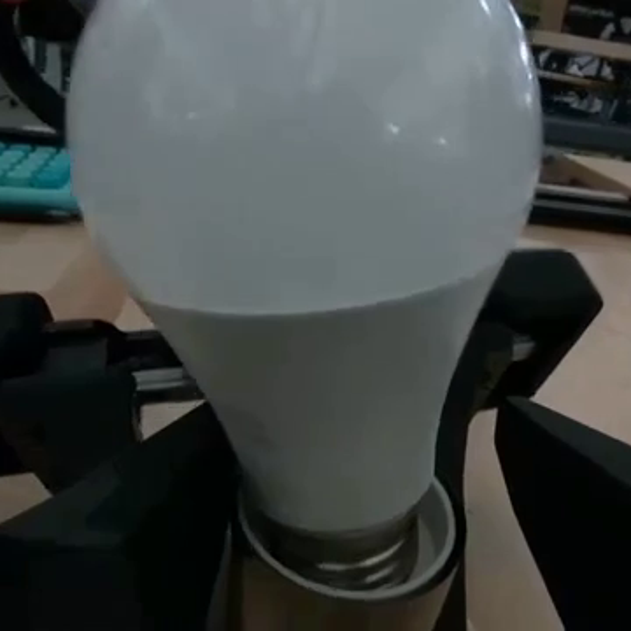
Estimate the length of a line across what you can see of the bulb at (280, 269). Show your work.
Real size ≈ 4.1 cm
Endpoints: (120, 269), (496, 269)
Size in the image = 496 − 120 = 376 px
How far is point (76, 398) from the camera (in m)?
0.128
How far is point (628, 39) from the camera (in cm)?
202.9
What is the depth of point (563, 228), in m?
0.547
